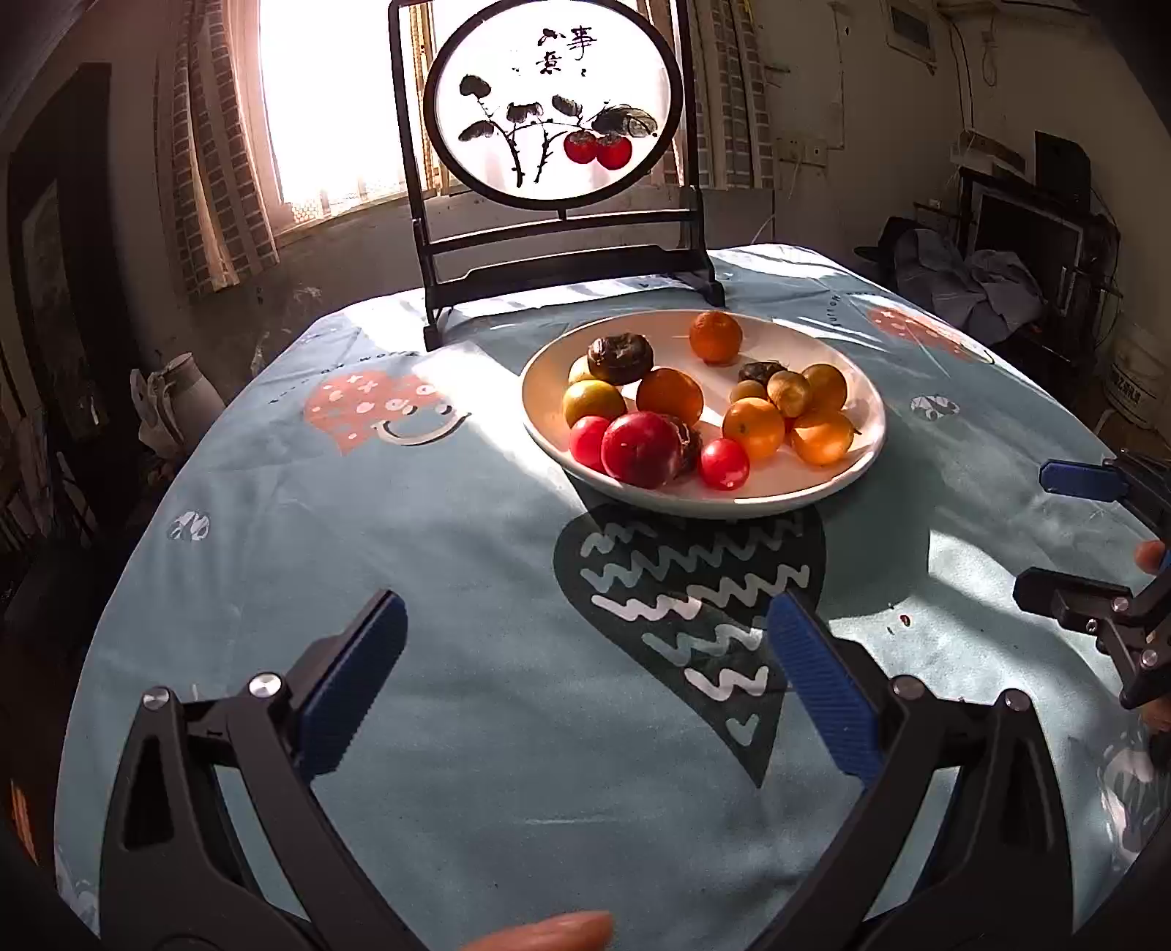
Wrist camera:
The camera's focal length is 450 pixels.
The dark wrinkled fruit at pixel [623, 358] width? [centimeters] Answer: ~4.2 centimeters
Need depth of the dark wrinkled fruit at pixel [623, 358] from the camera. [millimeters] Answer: ~279 millimeters
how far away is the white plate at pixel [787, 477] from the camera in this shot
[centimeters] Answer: ~24.9 centimeters
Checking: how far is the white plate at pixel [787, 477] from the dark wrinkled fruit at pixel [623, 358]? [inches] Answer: ~4.9 inches
